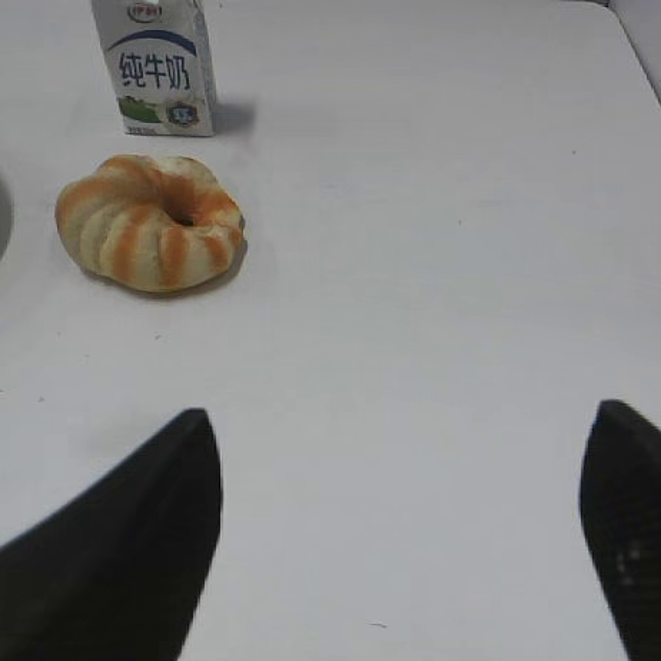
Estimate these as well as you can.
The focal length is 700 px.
The remaining forward travel before the fingers are even with the carton at [155, 39] is 41.2 centimeters.
The carton at [155, 39] lies to the gripper's left.
Going by the hand-eye camera, the hand must shift toward the carton at [155, 39] up.
